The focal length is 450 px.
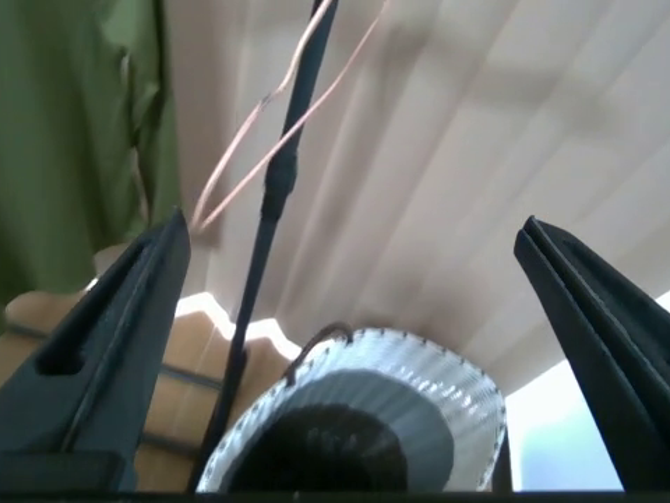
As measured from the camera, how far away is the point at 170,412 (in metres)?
0.92

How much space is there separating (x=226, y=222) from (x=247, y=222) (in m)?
0.04

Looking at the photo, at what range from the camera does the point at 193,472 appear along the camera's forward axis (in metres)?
0.89

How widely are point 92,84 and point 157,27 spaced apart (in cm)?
13.4

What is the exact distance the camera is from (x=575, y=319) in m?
0.15

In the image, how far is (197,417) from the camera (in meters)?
0.93

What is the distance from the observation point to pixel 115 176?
0.70 meters

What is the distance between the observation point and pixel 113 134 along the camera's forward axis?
640 millimetres

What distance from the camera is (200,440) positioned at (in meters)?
0.91

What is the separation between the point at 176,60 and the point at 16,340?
0.71 m

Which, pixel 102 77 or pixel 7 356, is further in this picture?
pixel 7 356

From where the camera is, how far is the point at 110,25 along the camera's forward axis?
20.35 inches

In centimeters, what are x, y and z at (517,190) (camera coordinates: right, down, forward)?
(27.0, -9.0, 67.9)

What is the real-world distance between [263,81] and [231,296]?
0.58 metres

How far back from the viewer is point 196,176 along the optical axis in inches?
28.49

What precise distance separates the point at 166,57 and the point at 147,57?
0.074 ft

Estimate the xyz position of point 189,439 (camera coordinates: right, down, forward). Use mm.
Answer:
(-296, 381, 905)

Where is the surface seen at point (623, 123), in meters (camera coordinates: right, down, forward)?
(0.362, -0.160, 0.574)

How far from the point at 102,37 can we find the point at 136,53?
0.146 feet

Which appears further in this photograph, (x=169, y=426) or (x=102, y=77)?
(x=169, y=426)
